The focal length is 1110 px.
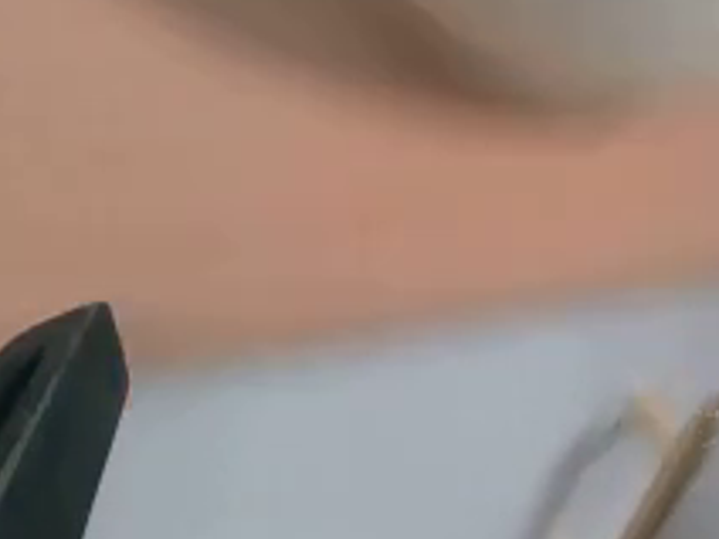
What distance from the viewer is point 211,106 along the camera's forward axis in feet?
0.80

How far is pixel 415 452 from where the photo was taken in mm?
315

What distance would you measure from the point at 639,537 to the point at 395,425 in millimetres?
133

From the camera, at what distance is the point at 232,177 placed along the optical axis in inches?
9.20

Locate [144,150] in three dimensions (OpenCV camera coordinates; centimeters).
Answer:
(-4.3, -2.3, 23.1)

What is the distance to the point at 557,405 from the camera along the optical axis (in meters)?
0.33

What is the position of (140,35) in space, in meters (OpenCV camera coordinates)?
(-0.047, -0.050, 0.250)

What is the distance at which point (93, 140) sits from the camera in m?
0.23

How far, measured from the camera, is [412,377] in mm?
282

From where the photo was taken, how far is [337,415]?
281 millimetres

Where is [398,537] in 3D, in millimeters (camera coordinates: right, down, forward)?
(13, 86, 348)

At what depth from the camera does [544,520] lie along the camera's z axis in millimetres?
391

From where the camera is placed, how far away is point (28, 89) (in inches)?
9.11
